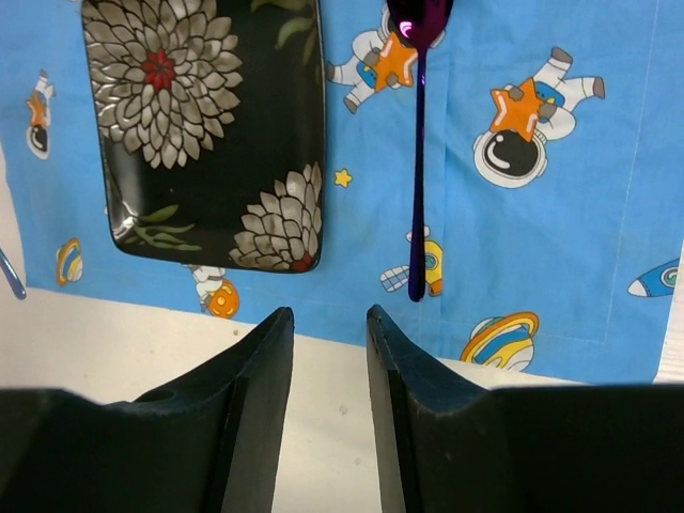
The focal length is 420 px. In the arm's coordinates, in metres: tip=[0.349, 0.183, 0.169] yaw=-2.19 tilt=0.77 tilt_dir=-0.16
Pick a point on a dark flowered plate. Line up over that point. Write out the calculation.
Dark flowered plate: pixel (207, 86)
Spot straight below the gripper: (421, 250)
Gap right in the image ≈ -0.151 m
Gap up in the image ≈ 0.112 m
Image right, in the arm's axes = (cos(yaw), sin(yaw)) = (cos(-2.19), sin(-2.19)) = (-0.580, -0.814)
Image up, in the arm's axes = (-sin(yaw), cos(yaw)) = (0.814, -0.580)
Move = gap right × image right + gap up × image up = -0.151 × (-0.580, -0.814) + 0.112 × (0.814, -0.580) = (0.179, 0.058) m
Target = tip + move = (0.349, 0.183) + (0.179, 0.058) = (0.528, 0.241) m
Length of the move = √(0.179² + 0.058²) = 0.188 m
Already lined up (within 0.02 m)? 0.188 ≥ 0.02, so no
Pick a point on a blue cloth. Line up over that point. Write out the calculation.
Blue cloth: pixel (549, 257)
Spot straight below the gripper: (421, 250)
Gap right in the image ≈ 0.075 m
Gap up in the image ≈ 0.000 m
Image right, in the arm's axes = (cos(yaw), sin(yaw)) = (cos(-2.19), sin(-2.19)) = (-0.580, -0.814)
Image up, in the arm's axes = (-sin(yaw), cos(yaw)) = (0.814, -0.580)
Move = gap right × image right + gap up × image up = 0.075 × (-0.580, -0.814) + 0.000 × (0.814, -0.580) = (-0.043, -0.061) m
Target = tip + move = (0.349, 0.183) + (-0.043, -0.061) = (0.306, 0.122) m
Length of the move = √((-0.043)² + (-0.061)²) = 0.075 m
Already lined up (within 0.02 m)? 0.075 ≥ 0.02, so no
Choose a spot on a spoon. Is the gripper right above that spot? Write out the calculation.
Spoon: pixel (421, 20)
Spot straight below the gripper: (421, 250)
Gap right in the image ≈ 0.001 m
Gap up in the image ≈ 0.132 m
Image right, in the arm's axes = (cos(yaw), sin(yaw)) = (cos(-2.19), sin(-2.19)) = (-0.580, -0.814)
Image up, in the arm's axes = (-sin(yaw), cos(yaw)) = (0.814, -0.580)
Move = gap right × image right + gap up × image up = 0.001 × (-0.580, -0.814) + 0.132 × (0.814, -0.580) = (0.107, -0.077) m
Target = tip + move = (0.349, 0.183) + (0.107, -0.077) = (0.456, 0.106) m
Length of the move = √(0.107² + (-0.077)²) = 0.132 m
Lined up (within 0.02 m)? 0.132 ≥ 0.02, so no
